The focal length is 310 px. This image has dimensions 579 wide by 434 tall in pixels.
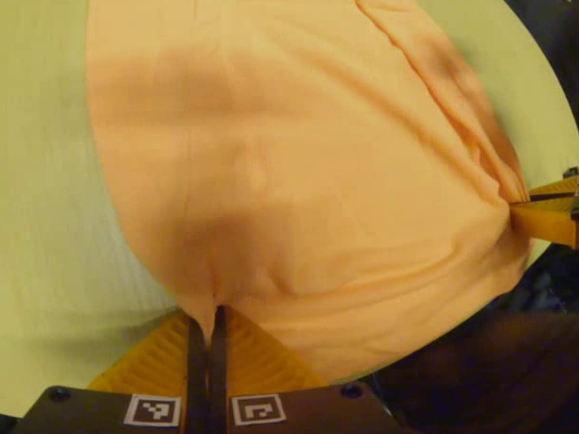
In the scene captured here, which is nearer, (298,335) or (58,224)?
(58,224)

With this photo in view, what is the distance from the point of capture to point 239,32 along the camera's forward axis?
0.516 feet

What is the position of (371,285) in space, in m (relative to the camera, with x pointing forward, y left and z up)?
(0.189, -0.055, -0.050)

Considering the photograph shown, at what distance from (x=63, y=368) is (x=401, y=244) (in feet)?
0.799

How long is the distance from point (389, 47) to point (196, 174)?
0.196 m

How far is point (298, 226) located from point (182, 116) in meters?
0.094

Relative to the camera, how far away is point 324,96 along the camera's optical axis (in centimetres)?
17.4

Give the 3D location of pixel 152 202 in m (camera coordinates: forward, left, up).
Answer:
(0.150, 0.073, 0.008)

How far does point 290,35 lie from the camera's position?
0.166 meters

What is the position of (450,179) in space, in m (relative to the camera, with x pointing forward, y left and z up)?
(0.223, -0.135, 0.029)

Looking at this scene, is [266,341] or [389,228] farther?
[389,228]

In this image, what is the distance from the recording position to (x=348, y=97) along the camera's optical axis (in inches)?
7.11

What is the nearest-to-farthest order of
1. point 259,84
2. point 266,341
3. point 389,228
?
1. point 266,341
2. point 259,84
3. point 389,228

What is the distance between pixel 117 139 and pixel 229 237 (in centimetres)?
8.9

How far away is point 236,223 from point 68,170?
104 mm

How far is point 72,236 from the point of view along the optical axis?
13.9cm

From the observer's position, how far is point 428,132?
0.207 m

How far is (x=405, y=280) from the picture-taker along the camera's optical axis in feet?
0.650

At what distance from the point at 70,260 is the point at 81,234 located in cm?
1.9

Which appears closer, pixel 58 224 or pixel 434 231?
pixel 58 224

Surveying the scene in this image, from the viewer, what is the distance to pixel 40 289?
0.132 meters

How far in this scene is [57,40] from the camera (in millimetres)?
126

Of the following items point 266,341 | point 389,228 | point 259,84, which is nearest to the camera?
point 266,341
